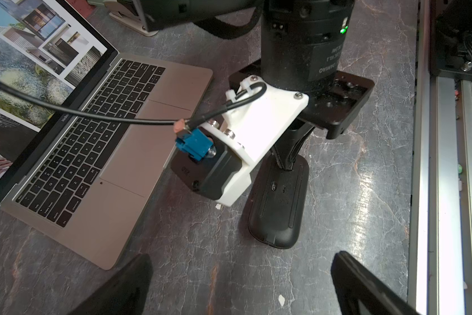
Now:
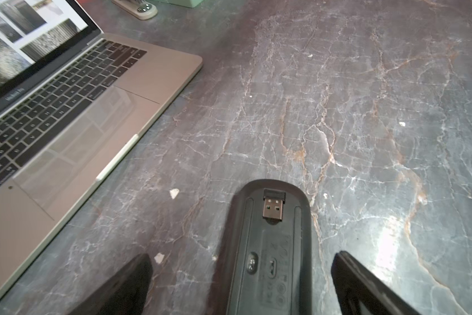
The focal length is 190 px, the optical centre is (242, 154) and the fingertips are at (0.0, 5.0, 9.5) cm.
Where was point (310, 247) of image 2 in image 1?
[305, 184]
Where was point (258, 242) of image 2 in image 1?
[277, 178]
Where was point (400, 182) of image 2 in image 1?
[352, 142]
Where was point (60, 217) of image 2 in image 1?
[147, 195]
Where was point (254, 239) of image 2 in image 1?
[275, 177]
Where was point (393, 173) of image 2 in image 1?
[348, 137]
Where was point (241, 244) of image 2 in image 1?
[267, 179]
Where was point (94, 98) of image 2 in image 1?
[136, 111]
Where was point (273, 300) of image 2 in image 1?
[283, 202]
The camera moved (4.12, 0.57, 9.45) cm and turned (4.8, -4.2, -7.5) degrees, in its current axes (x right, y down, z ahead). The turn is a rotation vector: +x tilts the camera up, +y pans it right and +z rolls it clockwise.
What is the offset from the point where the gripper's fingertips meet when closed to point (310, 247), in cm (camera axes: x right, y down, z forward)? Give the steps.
In image 1: (305, 184)
Lens distortion: small, but non-square pixels can throw off triangulation
Depth by eye ≈ 11.9 cm
Right of the camera ≈ 4.3 cm
Down from the camera ≈ 5.5 cm
From the fingertips = (right, down, depth) - fingertips = (4.3, 5.5, 11.9) - (0.0, 5.0, 9.5) = (4.3, 0.5, 2.4) cm
Between the fingers? no
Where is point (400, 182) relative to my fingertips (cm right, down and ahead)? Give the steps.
In image 1: (352, 142)
Lens distortion: small
With the camera's turn undone = (352, 142) rotated by (-4.8, 4.2, 7.5) degrees = (371, 174)
Parallax in x = 371 - 400 = -29 px
Pixels from centre = 371 - 242 = 129 px
Depth = (focal length × move right - pixels from centre × move ahead) / parallax = (190 × 4.12 - 129 × 9.45) / (-29) = (782.8 - 1219.05) / (-29) = -436.25 / (-29) = 15.0 cm
Right of the camera ≈ 12.6 cm
Down from the camera ≈ 2.1 cm
From the fingertips = (right, down, depth) - fingertips = (12.6, 2.1, 15.0) - (0.0, 5.0, 9.5) = (12.6, -2.9, 5.5) cm
Between the fingers? no
